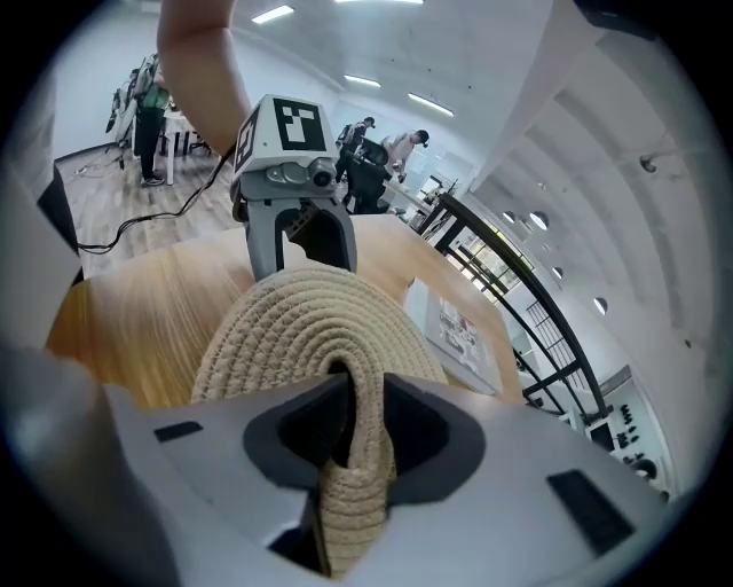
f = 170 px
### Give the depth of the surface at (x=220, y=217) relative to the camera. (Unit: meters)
1.293 meters, roughly.

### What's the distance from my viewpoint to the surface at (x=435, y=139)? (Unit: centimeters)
Looks like 364.6 centimeters.

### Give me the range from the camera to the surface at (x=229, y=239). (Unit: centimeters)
The camera is 25.4 centimeters from the surface at (x=229, y=239).

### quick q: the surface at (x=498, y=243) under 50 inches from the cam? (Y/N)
Y.

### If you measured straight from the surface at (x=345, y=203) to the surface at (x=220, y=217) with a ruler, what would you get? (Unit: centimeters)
Around 124.4 centimeters.

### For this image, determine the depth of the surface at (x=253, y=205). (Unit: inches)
That's 5.1 inches.

